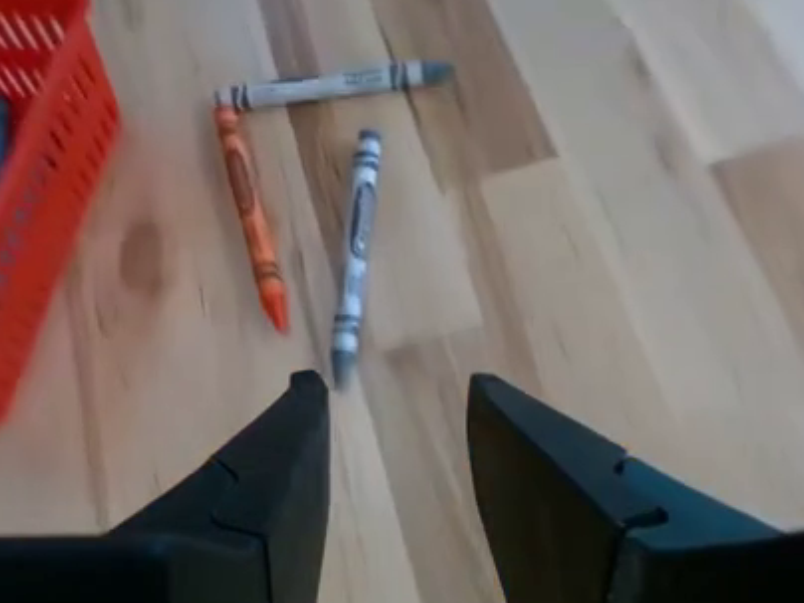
Question: Dragging the orange crayon at (x=249, y=215) to the left in the image: away from the centre or toward the centre?
Answer: away from the centre

Question: Tapping the orange crayon at (x=249, y=215) on its right edge sends it which way, toward the centre or away from the centre of the image?
Answer: away from the centre

Question: If the camera panned left, would the red basket at (x=16, y=311)'s distance from the centre of the view grow?
Answer: no

